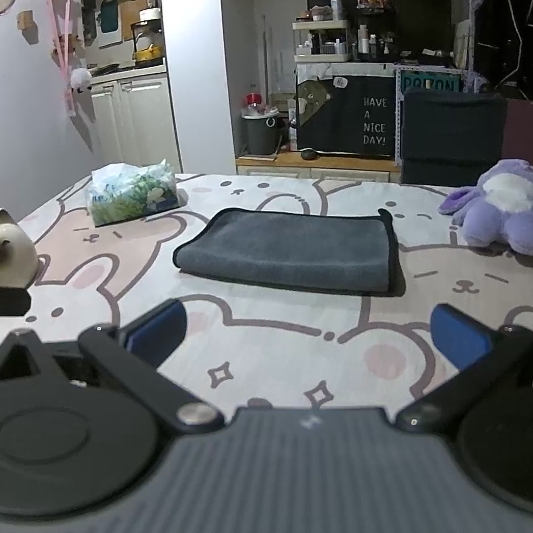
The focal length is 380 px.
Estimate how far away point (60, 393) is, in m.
0.05
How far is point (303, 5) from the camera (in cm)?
226.2
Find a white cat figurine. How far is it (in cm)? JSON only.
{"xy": [2, 257], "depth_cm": 42.3}
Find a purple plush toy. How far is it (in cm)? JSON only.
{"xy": [508, 201], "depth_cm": 51.1}
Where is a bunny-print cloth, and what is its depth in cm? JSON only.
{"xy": [259, 346], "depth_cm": 38.6}
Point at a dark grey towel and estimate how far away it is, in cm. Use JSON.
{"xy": [305, 252], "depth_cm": 52.3}
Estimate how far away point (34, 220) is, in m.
0.67
